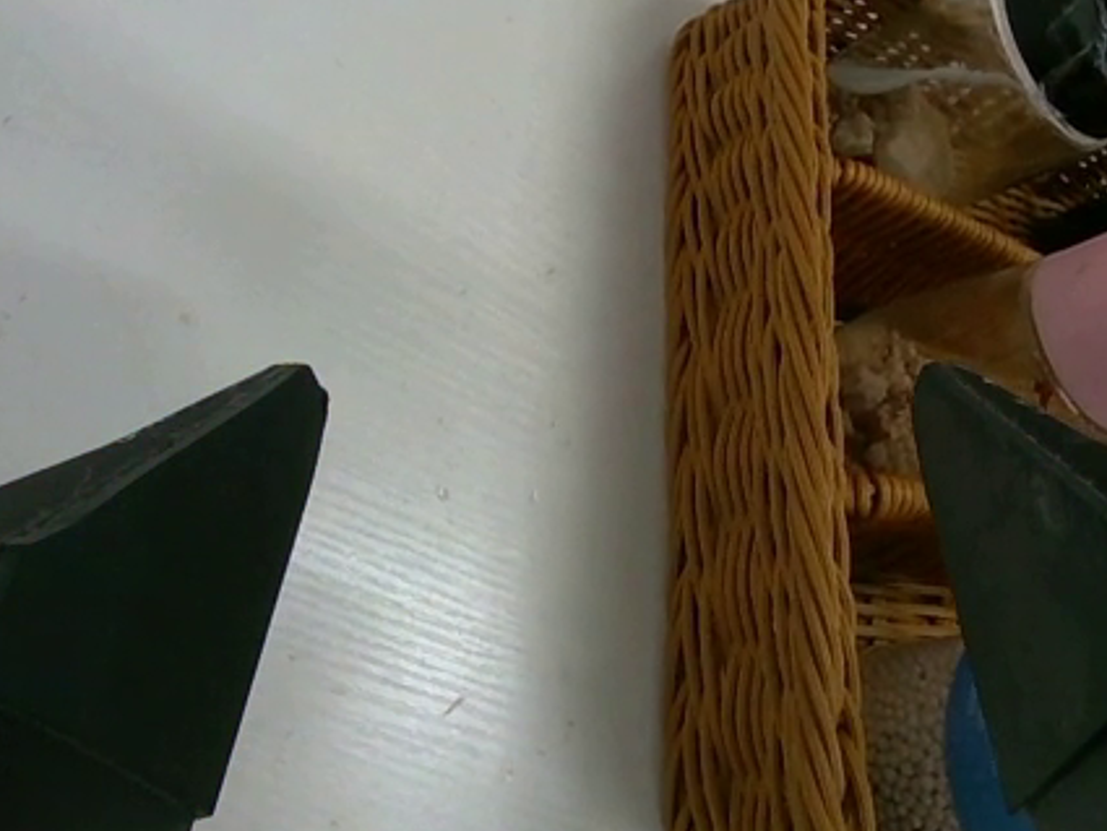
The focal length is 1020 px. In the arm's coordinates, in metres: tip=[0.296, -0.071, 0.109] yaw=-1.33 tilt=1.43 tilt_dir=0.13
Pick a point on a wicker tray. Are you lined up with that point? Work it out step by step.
Wicker tray: at (806, 553)
Where the gripper would land if lowered straight down: (348, 529)
Error right in the picture ≈ 0.078 m
Error up in the picture ≈ -0.005 m
Picture right, in the arm's axes = (cos(yaw), sin(yaw)) = (cos(-1.33), sin(-1.33)) = (0.238, -0.971)
Picture up, in the arm's axes = (-sin(yaw), cos(yaw)) = (0.971, 0.238)
Move = error right * picture right + error up * picture up = 0.078 * (0.238, -0.971) + (-0.005) * (0.971, 0.238) = (0.014, -0.077) m
Goal = tip + move = (0.296, -0.071) + (0.014, -0.077) = (0.310, -0.148) m
Distance to move = sqrt(0.014^2 + (-0.077)^2) = 0.078 m
Lined up (within 0.02 m)? 0.078 >= 0.02, so no
